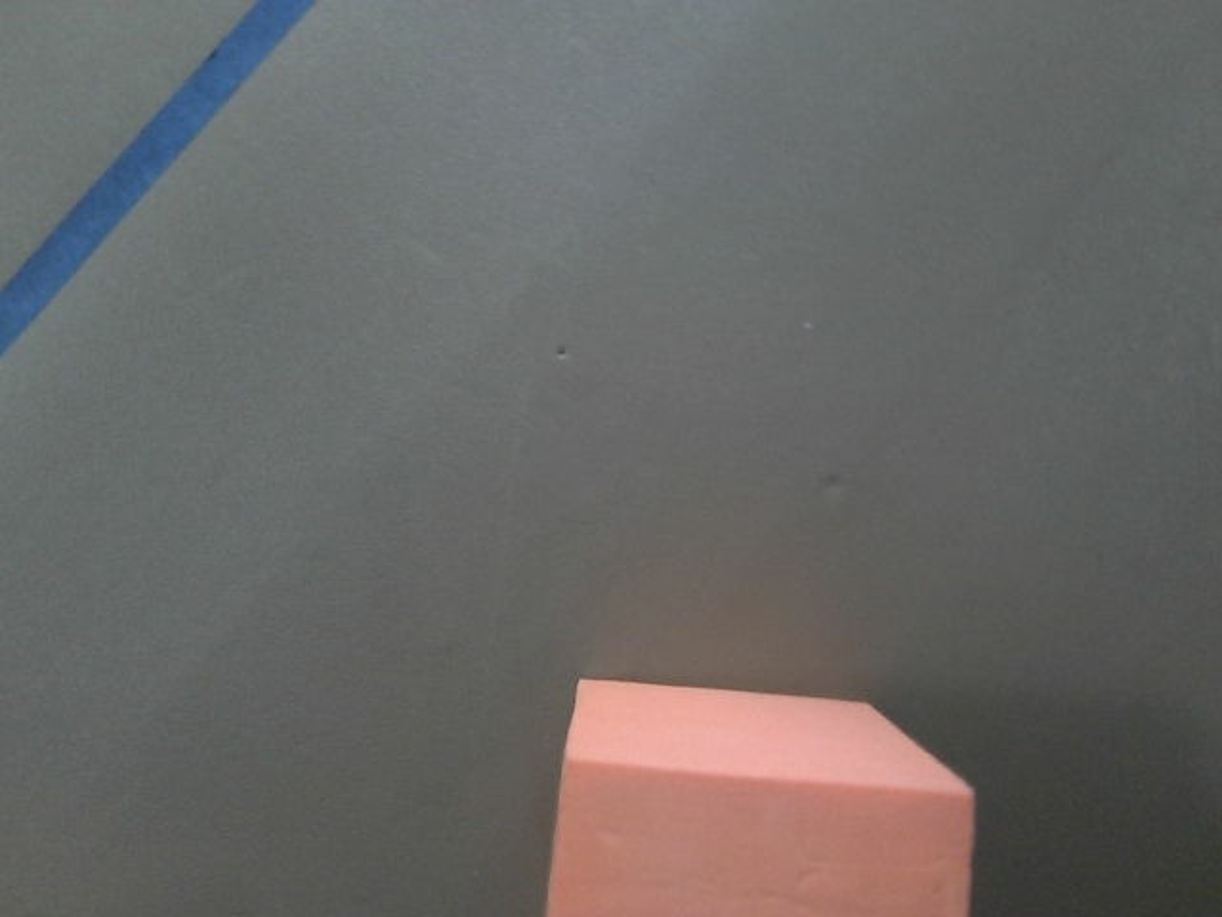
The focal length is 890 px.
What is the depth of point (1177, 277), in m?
0.19
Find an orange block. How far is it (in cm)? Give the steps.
Location: (715, 803)
Opposite edges: (560, 798), (972, 798)
Span in pixels = 972 − 560 = 412 px
True span ≈ 6.2 cm
Distance = focal length × true span / span in pixels = 890 × 6.2 / 412 = 13.4 cm
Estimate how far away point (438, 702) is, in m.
0.19
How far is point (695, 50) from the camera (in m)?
0.19
